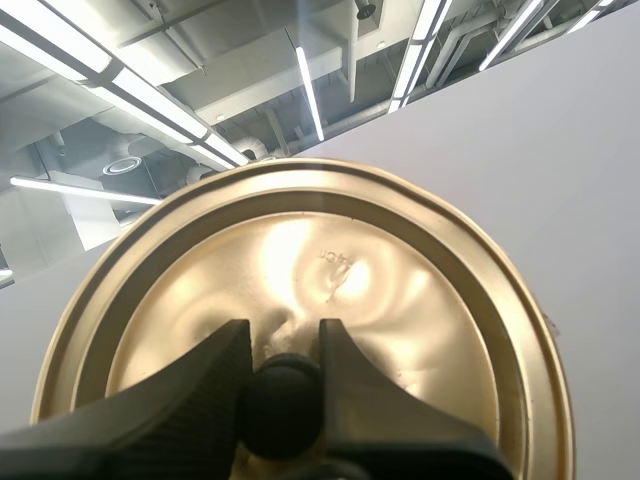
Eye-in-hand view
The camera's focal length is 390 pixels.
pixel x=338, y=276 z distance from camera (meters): 0.14
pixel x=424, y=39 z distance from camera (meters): 1.93
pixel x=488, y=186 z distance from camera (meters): 0.31
